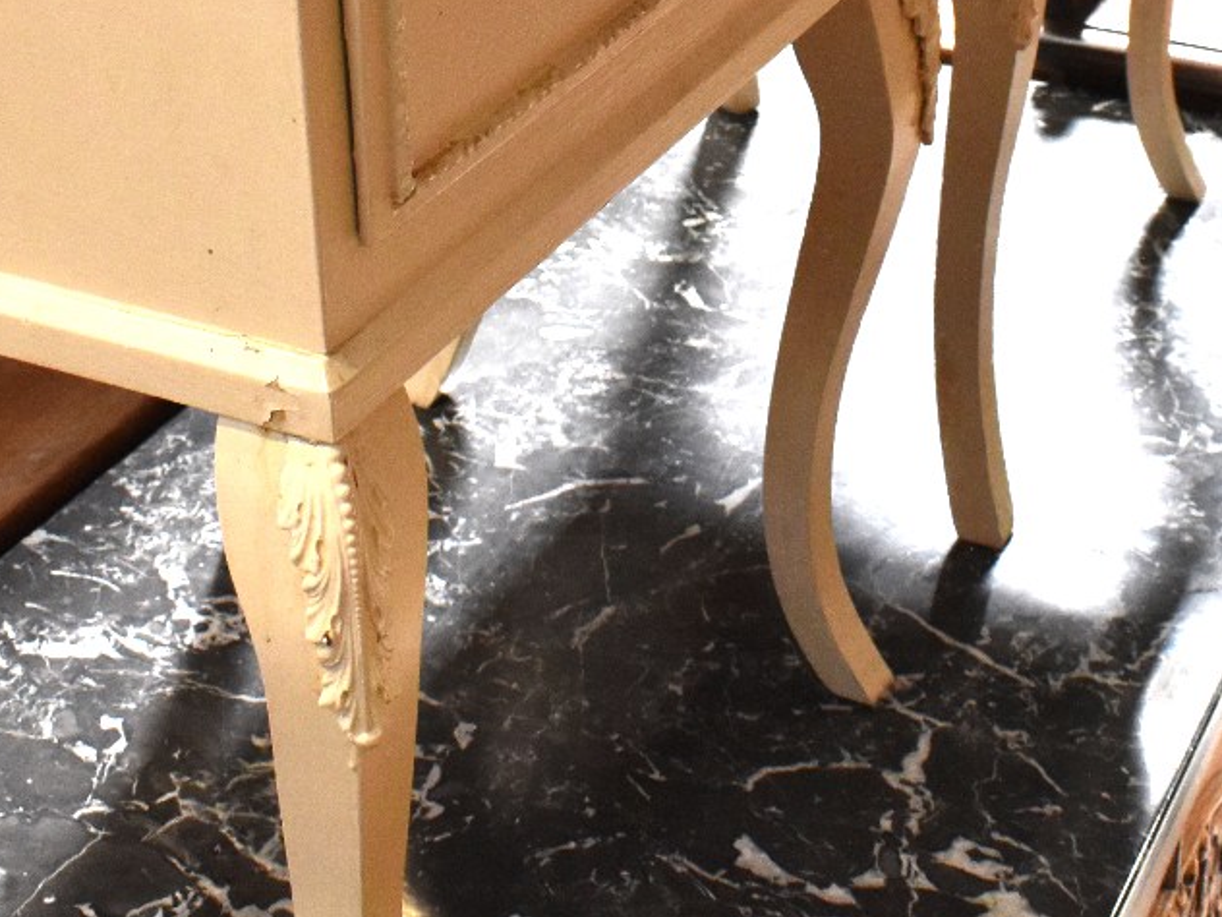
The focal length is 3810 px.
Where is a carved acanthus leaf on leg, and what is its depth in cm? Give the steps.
Location: (339, 581)
Edges: (314, 445), (364, 747)
Apparent size = sqrt((364 - 314)^2 + (747 - 445)^2) = 306 px
Actual size ≈ 11.6 cm
Depth = focal length * actual size / apparent size = 3810 * 11.6 / 306 = 144.4 cm
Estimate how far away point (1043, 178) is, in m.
2.577
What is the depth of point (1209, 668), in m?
2.024
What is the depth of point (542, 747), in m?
1.973
